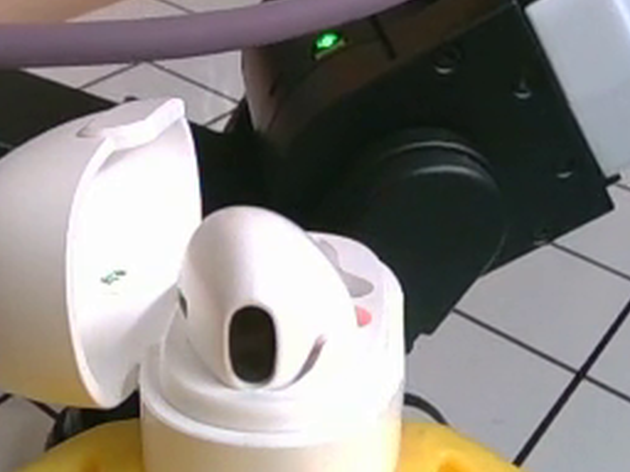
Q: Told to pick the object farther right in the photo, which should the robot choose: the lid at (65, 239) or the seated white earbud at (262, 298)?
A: The seated white earbud
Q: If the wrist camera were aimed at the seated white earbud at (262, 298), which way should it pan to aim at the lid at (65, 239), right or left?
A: Left
